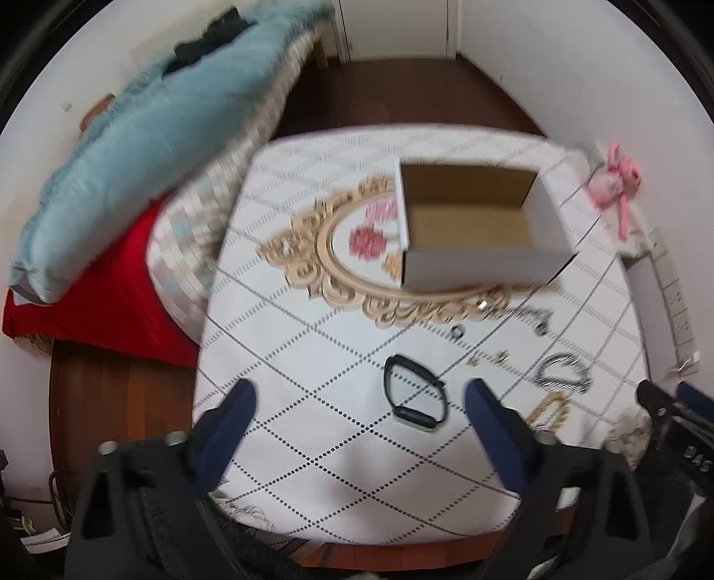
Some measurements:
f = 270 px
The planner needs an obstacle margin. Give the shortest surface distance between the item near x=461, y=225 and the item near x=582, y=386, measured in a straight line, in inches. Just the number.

3.1

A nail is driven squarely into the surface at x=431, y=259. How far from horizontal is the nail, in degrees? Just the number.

1

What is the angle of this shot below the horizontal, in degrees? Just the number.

64

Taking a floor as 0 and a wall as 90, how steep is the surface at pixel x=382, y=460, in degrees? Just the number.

0

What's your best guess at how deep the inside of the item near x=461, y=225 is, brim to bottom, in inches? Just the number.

2.7

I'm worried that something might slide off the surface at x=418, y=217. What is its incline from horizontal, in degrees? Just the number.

2

